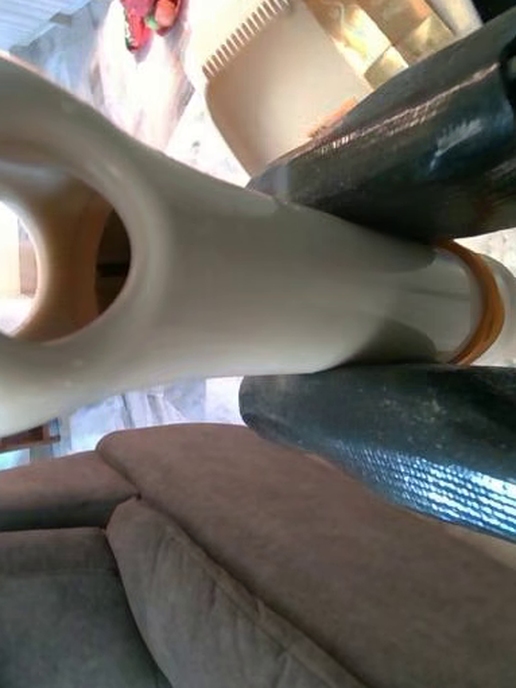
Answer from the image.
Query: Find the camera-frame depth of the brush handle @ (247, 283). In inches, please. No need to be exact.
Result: about 2 in
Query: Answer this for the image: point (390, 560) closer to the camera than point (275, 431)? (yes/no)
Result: no
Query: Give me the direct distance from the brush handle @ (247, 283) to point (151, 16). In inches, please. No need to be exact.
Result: about 67 in
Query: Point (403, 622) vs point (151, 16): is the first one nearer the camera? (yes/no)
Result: yes
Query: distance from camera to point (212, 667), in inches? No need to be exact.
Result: about 24 in
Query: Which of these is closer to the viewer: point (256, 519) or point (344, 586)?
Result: point (344, 586)
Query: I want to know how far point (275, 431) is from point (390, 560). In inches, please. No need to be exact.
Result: about 28 in
